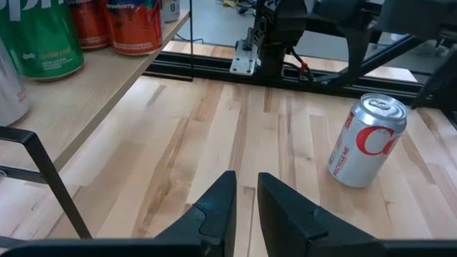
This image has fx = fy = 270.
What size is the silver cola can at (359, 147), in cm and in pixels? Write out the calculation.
Actual size ≈ 12.8 cm
Edges: (339, 180), (391, 97)
Size in the image = √((391 − 339)² + (180 − 97)²) = 98 px
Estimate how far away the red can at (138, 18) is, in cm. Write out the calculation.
Actual size ≈ 6.0 cm
Edges: (108, 19), (160, 18)
Size in the image = √((160 − 108)² + (19 − 18)²) = 52 px
Distance = focal length × actual size / size in the image = 270 × 6.0 / 52 = 31.2 cm
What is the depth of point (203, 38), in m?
2.763
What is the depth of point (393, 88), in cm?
58.5
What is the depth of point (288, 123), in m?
0.489
